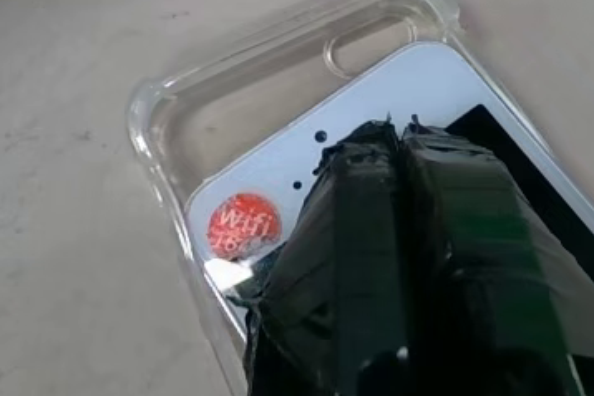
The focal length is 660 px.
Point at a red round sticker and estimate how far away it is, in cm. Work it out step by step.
Location: (246, 224)
Opposite edges: (210, 241), (274, 209)
Span in the image = sqrt((274 - 210)^2 + (241 - 209)^2) = 72 px
Physical span: about 1.1 cm
Depth = focal length * physical span / span in the image = 660 * 1.1 / 72 = 10.1 cm
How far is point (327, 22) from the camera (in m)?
0.12
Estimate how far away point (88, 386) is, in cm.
10.3
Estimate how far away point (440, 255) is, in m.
0.07
